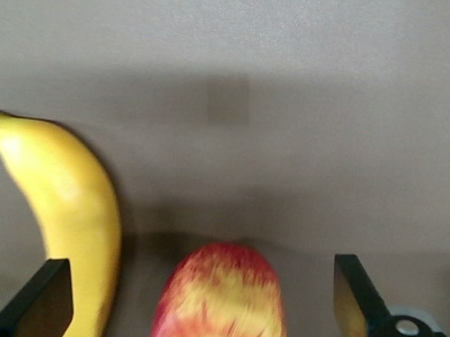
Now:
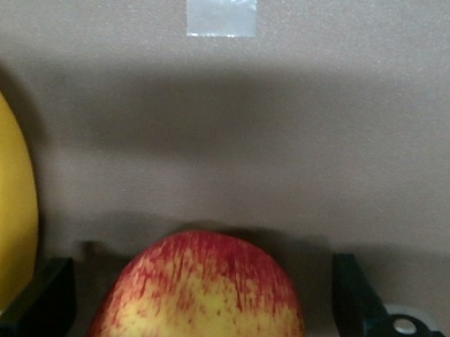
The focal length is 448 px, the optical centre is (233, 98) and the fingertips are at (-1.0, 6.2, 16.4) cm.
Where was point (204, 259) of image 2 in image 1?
[224, 258]
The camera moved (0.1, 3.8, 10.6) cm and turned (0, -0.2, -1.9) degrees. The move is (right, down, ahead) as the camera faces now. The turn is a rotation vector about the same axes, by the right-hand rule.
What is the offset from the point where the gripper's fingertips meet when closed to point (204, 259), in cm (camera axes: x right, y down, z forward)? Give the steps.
Match in image 1: (224, 258)
Lens distortion: small, but the shift is too small to rely on once the turn is undone
Depth by eye ≈ 13.0 cm
Right of the camera = (x - centre x) * depth / focal length = (204 - 233) * 13.0 / 448 = -0.8 cm
Down from the camera = (y - centre y) * depth / focal length = (259 - 98) * 13.0 / 448 = 4.7 cm
From the fingertips = (right, down, depth) - fingertips = (-0.8, 4.7, 13.0) - (-1.0, 6.2, 16.4) = (0.2, -1.5, -3.4) cm
Between the fingers? maybe
